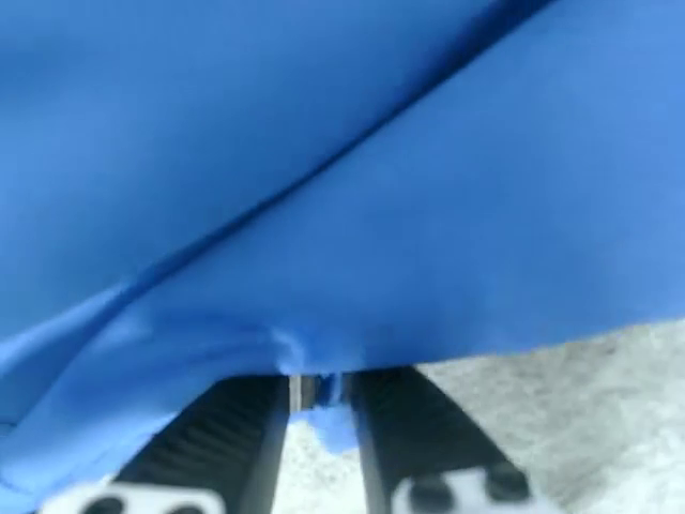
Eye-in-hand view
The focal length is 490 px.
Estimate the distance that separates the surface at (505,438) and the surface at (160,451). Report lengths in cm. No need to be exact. My estimate is 11 centimetres.
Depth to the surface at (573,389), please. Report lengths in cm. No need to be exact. Roughly 14 centimetres.
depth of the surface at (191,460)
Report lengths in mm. Somewhere near 85 millimetres.
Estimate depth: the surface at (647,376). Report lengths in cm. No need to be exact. The surface at (647,376) sits about 14 centimetres away.
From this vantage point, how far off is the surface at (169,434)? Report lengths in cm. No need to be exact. It's 9 centimetres away.
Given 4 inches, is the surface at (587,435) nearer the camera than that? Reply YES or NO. NO
